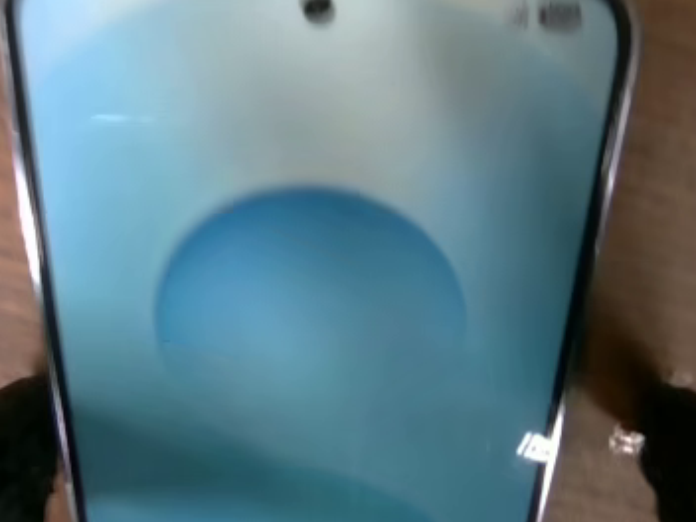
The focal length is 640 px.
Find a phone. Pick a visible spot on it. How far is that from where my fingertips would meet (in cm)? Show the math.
Where the fingertips would meet: at (354, 418), depth ≈ 9.5 cm
Phone: at (317, 131), depth ≈ 7.3 cm
Forward = object depth - fingertip depth = 7.3 - 9.5 = -2.2 cm
Right of the fingertips ≈ -0.4 cm
Down from the fingertips ≈ -4.1 cm
Distance = √(forward² + right² + down²) = √((-2.2)² + (-0.4)² + (-4.1)²) = 4.7 cm
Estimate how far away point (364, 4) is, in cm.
6.9
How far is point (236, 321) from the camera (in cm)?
8.1
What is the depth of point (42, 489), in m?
0.093
